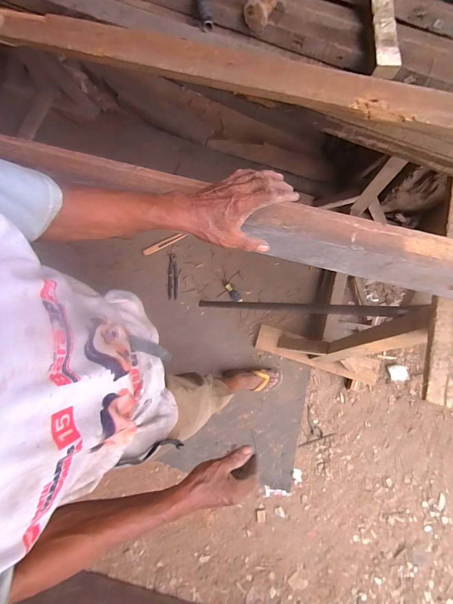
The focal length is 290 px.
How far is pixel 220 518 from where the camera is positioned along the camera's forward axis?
1.194m

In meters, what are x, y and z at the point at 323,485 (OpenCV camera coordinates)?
(0.413, 0.781, 1.247)

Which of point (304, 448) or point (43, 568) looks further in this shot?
point (304, 448)

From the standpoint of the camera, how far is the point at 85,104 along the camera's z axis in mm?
1445

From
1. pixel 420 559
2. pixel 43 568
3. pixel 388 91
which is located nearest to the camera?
pixel 43 568

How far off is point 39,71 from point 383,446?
2.254 meters

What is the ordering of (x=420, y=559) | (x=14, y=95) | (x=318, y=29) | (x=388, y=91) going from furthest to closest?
(x=14, y=95) → (x=420, y=559) → (x=318, y=29) → (x=388, y=91)

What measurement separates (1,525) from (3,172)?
1.056 feet

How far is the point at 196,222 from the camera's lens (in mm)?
416

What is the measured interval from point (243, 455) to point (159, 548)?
39.31 inches

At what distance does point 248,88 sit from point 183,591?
5.298ft

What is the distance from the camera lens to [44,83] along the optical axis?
133.5 cm

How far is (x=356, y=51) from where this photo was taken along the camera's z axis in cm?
59.6

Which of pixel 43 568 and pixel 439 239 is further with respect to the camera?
pixel 439 239

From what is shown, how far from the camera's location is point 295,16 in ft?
2.041

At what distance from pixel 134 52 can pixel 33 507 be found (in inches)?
29.28

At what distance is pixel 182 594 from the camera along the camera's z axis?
1.100m

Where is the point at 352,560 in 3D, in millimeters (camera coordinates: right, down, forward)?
(512, 1051, 1191)

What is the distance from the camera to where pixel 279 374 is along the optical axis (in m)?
1.227

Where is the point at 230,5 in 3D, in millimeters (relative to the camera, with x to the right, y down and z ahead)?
(9, -662, 655)

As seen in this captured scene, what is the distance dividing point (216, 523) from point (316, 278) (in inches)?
44.22

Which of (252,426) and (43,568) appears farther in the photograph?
(252,426)

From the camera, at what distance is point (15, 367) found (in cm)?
22.4
